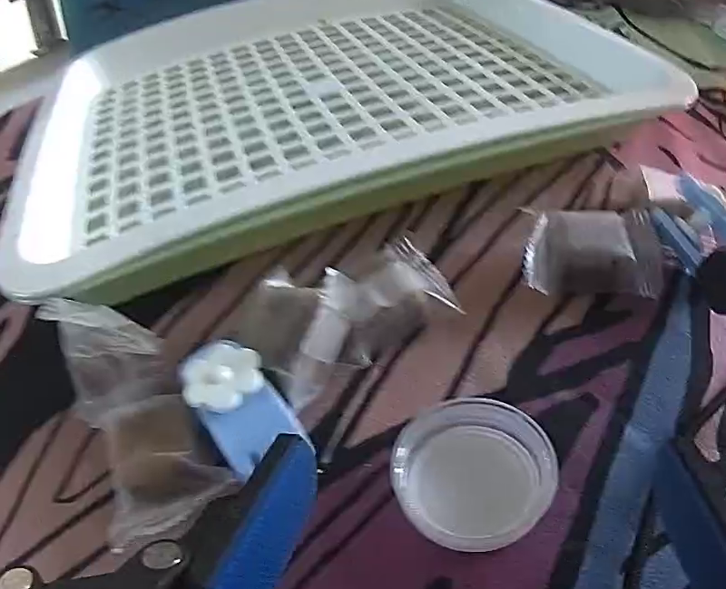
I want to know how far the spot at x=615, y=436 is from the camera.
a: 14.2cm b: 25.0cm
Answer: a
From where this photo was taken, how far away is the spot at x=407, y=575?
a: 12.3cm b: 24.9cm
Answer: a
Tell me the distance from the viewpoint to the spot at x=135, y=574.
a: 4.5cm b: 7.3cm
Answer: b
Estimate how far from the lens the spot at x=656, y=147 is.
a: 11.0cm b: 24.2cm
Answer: b
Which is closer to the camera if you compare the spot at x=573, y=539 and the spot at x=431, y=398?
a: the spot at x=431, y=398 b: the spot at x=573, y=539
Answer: b
